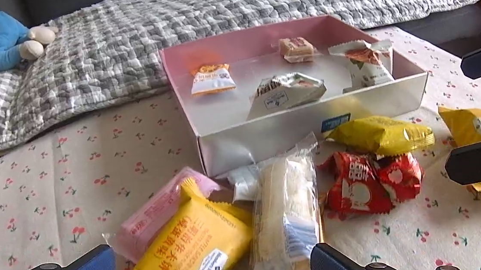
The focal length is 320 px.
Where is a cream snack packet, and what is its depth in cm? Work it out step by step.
Position in the image: (279, 92)
Opposite edges: (252, 100), (323, 81)
Span in pixels = √((323 − 252)² + (100 − 81)²) = 73 px
True span ≈ 6.4 cm
Distance from the camera = focal length × true span / span in pixels = 320 × 6.4 / 73 = 28.1 cm
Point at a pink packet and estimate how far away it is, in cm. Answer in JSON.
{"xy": [140, 229], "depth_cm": 22.6}
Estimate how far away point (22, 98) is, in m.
0.423
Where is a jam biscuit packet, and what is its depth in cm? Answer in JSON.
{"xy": [207, 237], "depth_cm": 19.2}
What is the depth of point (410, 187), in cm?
19.6
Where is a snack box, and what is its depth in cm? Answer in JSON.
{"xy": [231, 141], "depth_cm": 25.8}
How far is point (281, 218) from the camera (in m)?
0.194
